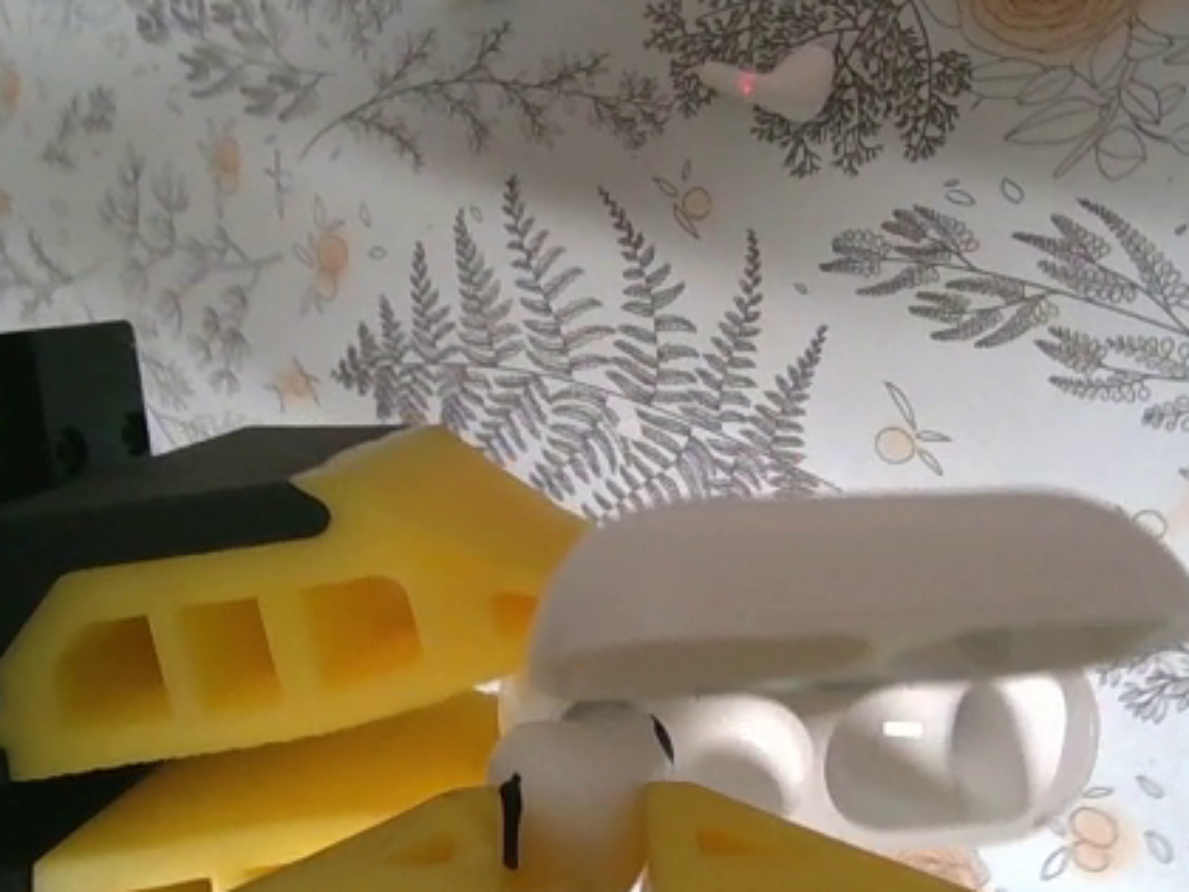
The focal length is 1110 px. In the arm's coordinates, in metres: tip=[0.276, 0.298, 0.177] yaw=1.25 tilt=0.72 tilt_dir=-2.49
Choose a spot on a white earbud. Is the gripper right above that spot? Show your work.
White earbud: at (581, 822)
Spot straight below the gripper: (574, 839)
Offset right in the picture ≈ 0.004 m
Offset up in the picture ≈ 0.004 m
Picture right, in the arm's axes = (cos(yaw), sin(yaw)) = (cos(1.25), sin(1.25)) = (0.315, 0.949)
Picture up, in the arm's axes = (-sin(yaw), cos(yaw)) = (-0.949, 0.315)
Move = offset right · picture right + offset up · picture up = 0.004 · (0.315, 0.949) + 0.004 · (-0.949, 0.315) = (-0.003, 0.005) m
New position = tip + move = (0.276, 0.298) + (-0.003, 0.005) = (0.273, 0.303) m
Length of the move = √((-0.003)² + 0.005²) = 0.006 m
Lined up (within 0.02 m)? 0.006 < 0.02, so yes
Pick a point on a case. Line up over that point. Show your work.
Case: at (955, 754)
Spot straight below the gripper: (574, 839)
Offset right in the picture ≈ 0.021 m
Offset up in the picture ≈ 0.001 m
Picture right, in the arm's axes = (cos(yaw), sin(yaw)) = (cos(1.25), sin(1.25)) = (0.315, 0.949)
Picture up, in the arm's axes = (-sin(yaw), cos(yaw)) = (-0.949, 0.315)
Move = offset right · picture right + offset up · picture up = 0.021 · (0.315, 0.949) + 0.001 · (-0.949, 0.315) = (0.006, 0.020) m
New position = tip + move = (0.276, 0.298) + (0.006, 0.020) = (0.282, 0.318) m
Length of the move = √(0.006² + 0.020²) = 0.021 m
Lined up already (within 0.02 m)? 0.021 ≥ 0.02, so no
